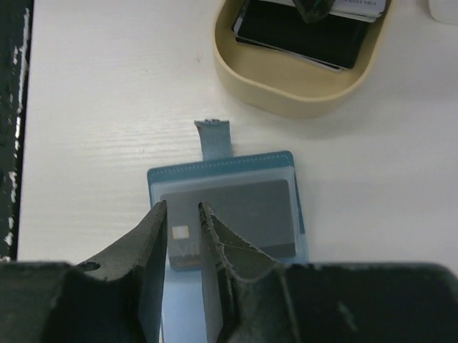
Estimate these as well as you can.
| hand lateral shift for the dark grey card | Right: 4.5 centimeters. |
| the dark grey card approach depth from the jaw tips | 3.1 centimeters. |
